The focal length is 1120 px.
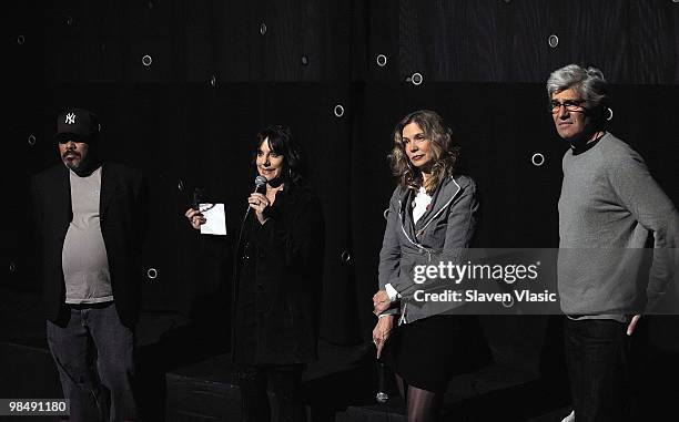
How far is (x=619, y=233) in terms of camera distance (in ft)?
13.2

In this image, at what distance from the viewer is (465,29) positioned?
252 inches

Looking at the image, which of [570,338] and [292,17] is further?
[292,17]

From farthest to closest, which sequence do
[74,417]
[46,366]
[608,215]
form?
1. [46,366]
2. [74,417]
3. [608,215]

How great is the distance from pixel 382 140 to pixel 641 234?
2.95m

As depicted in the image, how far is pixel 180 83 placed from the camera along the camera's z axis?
7.46 meters

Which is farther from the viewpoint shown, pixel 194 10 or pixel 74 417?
pixel 194 10

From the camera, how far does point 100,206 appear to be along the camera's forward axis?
213 inches

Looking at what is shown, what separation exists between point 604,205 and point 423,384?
3.49 feet

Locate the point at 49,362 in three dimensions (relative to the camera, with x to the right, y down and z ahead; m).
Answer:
(-1.78, 0.93, 6.84)

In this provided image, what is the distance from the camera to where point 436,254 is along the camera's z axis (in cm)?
457

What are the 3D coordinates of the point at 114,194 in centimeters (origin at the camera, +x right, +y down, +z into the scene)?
(-109, -8, 541)

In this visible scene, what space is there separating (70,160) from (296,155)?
118cm

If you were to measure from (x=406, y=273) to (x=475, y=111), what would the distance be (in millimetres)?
2027

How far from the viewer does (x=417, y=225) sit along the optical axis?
464 cm

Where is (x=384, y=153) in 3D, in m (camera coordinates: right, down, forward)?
(0.27, -0.35, 6.80)

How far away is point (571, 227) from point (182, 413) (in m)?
2.96

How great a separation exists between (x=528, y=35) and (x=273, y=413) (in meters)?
2.51

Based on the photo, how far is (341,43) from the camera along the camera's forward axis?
6785 mm

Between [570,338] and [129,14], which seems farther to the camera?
[129,14]

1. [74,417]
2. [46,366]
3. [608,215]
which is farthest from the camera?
[46,366]

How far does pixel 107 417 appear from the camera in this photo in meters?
5.66

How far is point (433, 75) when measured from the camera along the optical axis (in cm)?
654
